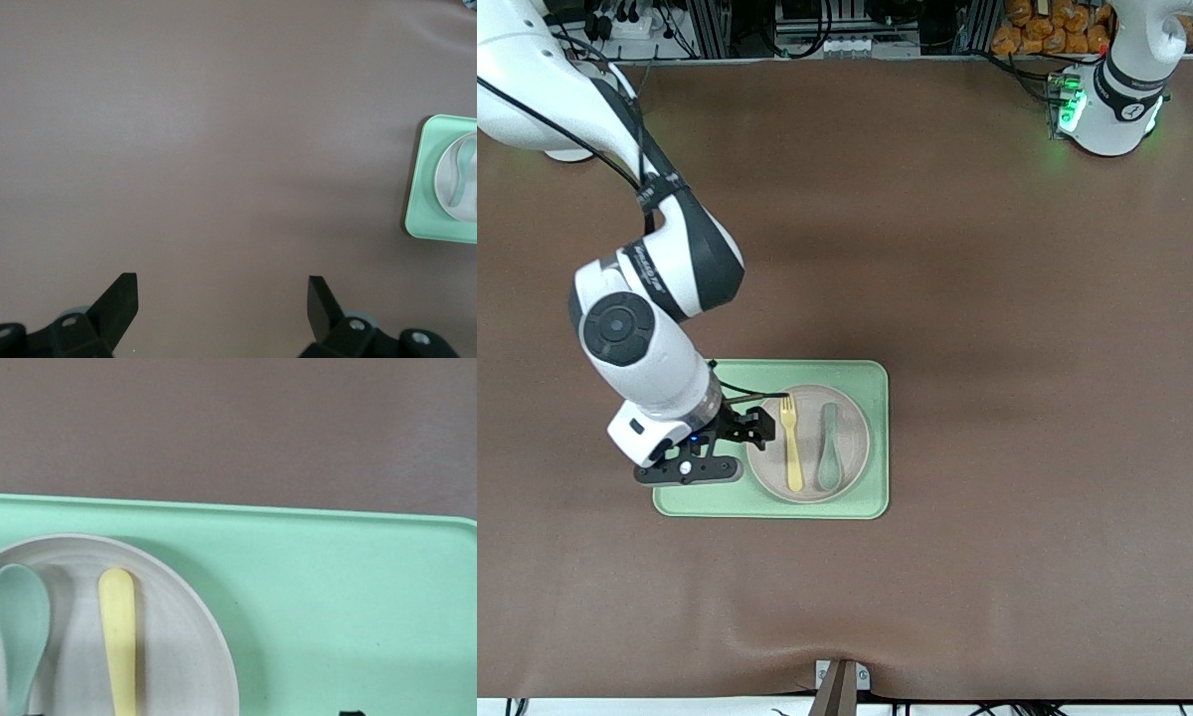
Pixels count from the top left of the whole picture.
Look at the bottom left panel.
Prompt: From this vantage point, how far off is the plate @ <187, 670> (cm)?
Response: 30.0 cm

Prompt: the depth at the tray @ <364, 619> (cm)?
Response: 29.3 cm

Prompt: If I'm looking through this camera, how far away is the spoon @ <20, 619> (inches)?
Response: 11.5 in

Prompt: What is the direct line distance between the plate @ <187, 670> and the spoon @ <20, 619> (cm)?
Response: 10.5 cm

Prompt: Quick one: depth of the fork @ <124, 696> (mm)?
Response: 296 mm

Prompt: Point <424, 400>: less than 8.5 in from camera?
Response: No

